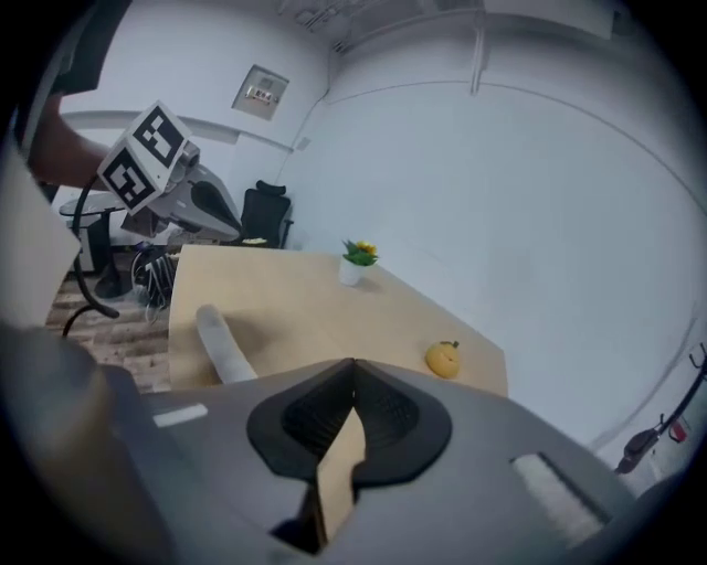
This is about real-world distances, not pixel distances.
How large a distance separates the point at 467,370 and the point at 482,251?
21.92 inches

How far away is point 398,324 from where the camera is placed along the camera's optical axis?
519 millimetres

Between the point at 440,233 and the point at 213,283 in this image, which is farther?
the point at 440,233

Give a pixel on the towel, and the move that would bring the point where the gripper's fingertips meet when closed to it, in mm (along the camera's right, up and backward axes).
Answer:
(222, 345), offset (-222, -64, -122)

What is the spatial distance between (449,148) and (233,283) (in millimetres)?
1178

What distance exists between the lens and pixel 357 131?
1.152 metres

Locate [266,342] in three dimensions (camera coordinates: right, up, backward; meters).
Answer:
(-0.172, -0.124, -0.285)

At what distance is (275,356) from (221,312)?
0.158 m

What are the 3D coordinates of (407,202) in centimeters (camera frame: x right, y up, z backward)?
(30.5, 45.5, -93.3)

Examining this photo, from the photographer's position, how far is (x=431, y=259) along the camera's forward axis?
85.8 centimetres

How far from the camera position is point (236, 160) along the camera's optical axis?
1.422 meters

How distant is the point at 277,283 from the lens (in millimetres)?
478

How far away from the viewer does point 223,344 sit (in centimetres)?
23.2

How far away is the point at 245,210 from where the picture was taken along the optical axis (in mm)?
1569

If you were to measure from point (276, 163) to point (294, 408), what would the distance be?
7.950 ft

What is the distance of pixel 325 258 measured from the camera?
0.819 metres

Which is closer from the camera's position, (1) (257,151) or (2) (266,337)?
(2) (266,337)

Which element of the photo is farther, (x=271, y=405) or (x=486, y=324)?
(x=486, y=324)
